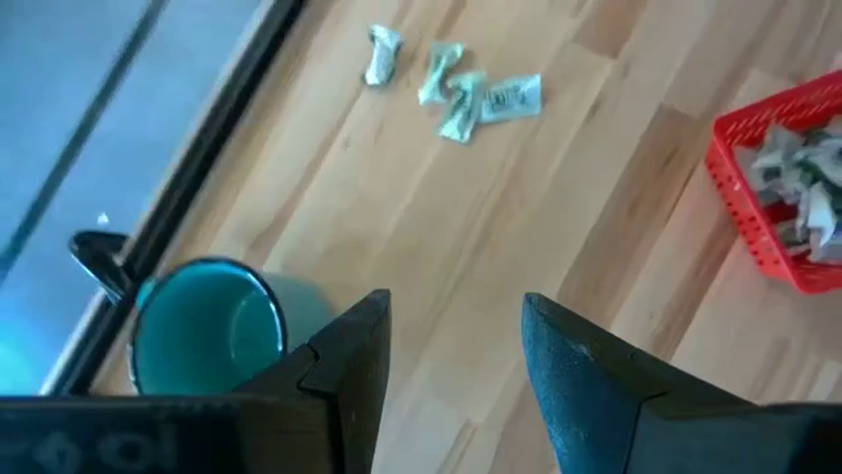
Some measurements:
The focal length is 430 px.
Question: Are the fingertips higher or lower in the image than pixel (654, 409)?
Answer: higher

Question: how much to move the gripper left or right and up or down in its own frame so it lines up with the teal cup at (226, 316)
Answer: left by 6.7 inches / down by 4.7 inches

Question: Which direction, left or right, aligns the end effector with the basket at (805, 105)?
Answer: right

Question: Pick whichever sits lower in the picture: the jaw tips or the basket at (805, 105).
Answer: the jaw tips

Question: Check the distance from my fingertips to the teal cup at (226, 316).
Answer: 11.6 inches

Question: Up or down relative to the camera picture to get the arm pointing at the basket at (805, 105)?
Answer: up

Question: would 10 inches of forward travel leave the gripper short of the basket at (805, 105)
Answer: no

